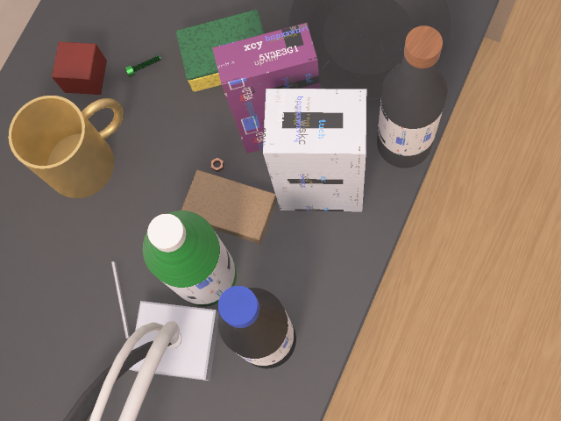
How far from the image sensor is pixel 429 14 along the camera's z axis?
88.7cm

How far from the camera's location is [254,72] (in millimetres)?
701

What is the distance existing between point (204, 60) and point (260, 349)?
1.160 feet

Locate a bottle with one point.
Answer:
(412, 101)

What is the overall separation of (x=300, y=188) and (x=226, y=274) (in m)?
0.112

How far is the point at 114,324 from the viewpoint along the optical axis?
835 mm

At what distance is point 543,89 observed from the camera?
168.6 centimetres

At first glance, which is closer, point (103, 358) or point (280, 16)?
point (103, 358)

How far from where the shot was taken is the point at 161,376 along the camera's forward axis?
816 mm

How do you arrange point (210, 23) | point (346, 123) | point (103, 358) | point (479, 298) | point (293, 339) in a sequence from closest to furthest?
point (346, 123)
point (293, 339)
point (103, 358)
point (210, 23)
point (479, 298)

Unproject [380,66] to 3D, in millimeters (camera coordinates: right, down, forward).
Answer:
(113, -162, 885)

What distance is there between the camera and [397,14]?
0.901 metres

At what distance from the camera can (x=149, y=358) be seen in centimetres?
68.1

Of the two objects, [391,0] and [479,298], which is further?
[479,298]

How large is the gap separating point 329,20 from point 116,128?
272mm

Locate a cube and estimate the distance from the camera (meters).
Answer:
[79, 67], 0.872 meters

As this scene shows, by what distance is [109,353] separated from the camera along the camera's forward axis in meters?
0.827

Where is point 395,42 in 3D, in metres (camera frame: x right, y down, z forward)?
(0.131, -0.190, 0.892)

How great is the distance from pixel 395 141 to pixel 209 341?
27.4 cm
